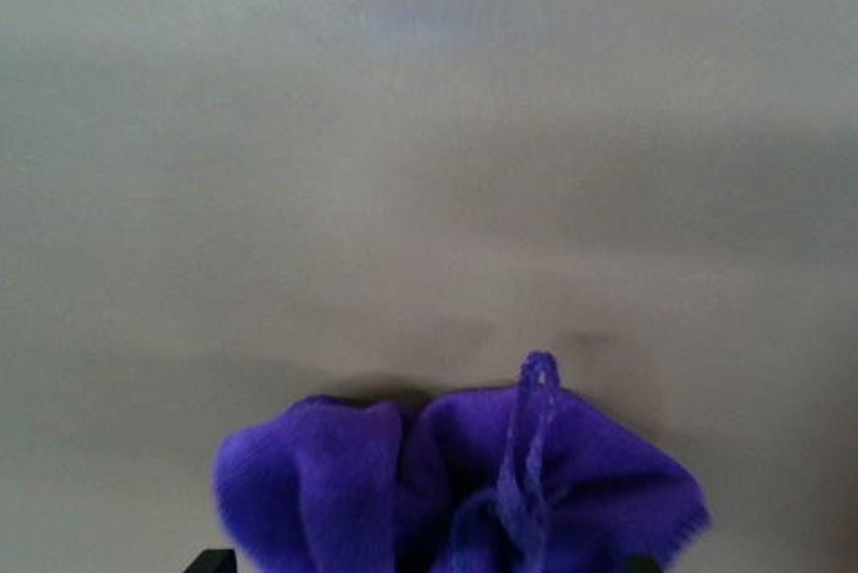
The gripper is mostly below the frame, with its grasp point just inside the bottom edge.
Operator: What forward advance puts the fingertips level with the purple cloth seen at (446, 538)?
Robot: 0.9 inches
